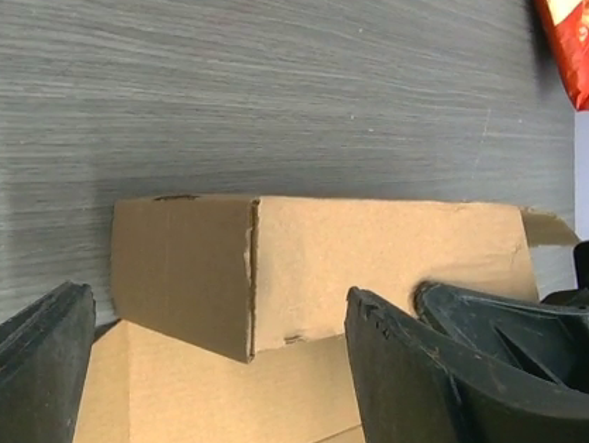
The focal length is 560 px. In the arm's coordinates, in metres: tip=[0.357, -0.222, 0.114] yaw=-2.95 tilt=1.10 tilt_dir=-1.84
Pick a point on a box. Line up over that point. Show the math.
Box: pixel (244, 277)
Where the gripper would land: (59, 283)
Error right in the image ≈ 0.020 m
Error up in the image ≈ 0.005 m
Image right, in the arm's axes = (cos(yaw), sin(yaw)) = (cos(-2.95), sin(-2.95)) = (-0.982, -0.190)
Image up, in the arm's axes = (-sin(yaw), cos(yaw)) = (0.190, -0.982)
Move = error right × image right + error up × image up = 0.020 × (-0.982, -0.190) + 0.005 × (0.190, -0.982) = (-0.019, -0.009) m
Target = tip + move = (0.357, -0.222) + (-0.019, -0.009) = (0.338, -0.231) m
Length of the move = √((-0.019)² + (-0.009)²) = 0.021 m
Lined up before moving (within 0.02 m)? 0.021 ≥ 0.02, so no
